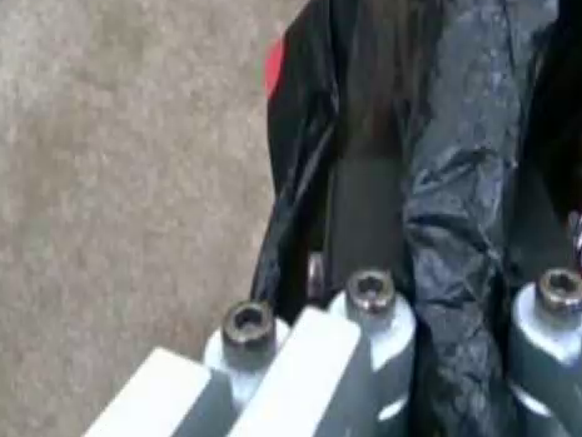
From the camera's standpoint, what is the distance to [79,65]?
0.547 meters

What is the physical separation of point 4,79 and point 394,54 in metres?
0.466

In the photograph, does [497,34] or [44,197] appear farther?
[44,197]

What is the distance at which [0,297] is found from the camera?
0.442 metres

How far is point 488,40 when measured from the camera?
0.342 feet

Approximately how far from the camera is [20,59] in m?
0.530

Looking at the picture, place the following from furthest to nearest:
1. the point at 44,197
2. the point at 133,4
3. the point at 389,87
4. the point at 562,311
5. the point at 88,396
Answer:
the point at 133,4 > the point at 44,197 > the point at 88,396 > the point at 389,87 > the point at 562,311

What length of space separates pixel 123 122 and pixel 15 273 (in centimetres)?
13.1

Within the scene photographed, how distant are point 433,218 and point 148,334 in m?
0.389

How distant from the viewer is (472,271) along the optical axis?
9.4 centimetres

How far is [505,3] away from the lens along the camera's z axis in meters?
0.106

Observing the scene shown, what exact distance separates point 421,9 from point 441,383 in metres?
0.056

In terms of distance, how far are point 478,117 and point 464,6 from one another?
1.7 centimetres

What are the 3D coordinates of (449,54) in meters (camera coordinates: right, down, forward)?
(0.028, -0.022, 0.104)

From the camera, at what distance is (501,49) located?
0.104 meters

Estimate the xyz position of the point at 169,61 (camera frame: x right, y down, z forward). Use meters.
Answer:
(-0.110, -0.110, 0.583)

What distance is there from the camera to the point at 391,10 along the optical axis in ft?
0.427

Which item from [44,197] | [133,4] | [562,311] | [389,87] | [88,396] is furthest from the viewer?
[133,4]

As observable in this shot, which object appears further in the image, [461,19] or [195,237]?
[195,237]

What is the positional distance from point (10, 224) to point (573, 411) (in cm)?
44.7

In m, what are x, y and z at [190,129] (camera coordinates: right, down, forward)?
(-0.085, -0.060, 0.555)

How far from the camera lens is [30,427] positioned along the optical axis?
1.354 feet

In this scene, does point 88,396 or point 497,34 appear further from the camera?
point 88,396
